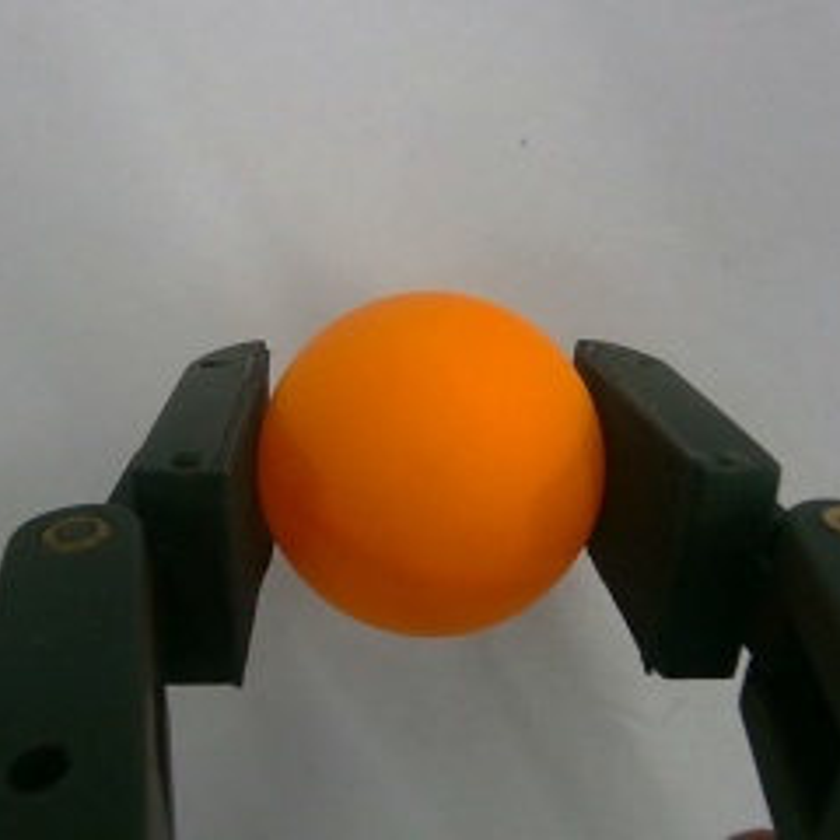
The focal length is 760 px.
<question>What's the minimum gripper opening that fits around the orange ball @ x=432, y=446?</question>
<answer>About 4.1 cm.</answer>
